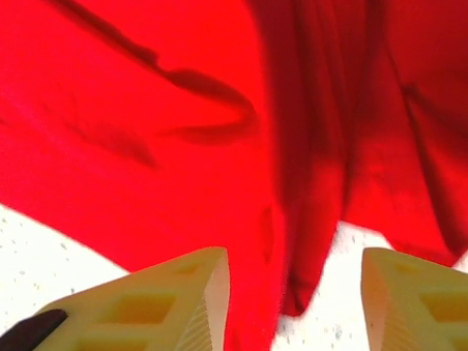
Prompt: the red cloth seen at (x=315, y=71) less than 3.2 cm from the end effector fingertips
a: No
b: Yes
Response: a

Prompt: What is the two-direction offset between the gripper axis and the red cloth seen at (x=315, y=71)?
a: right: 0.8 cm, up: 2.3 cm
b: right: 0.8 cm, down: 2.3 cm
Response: a

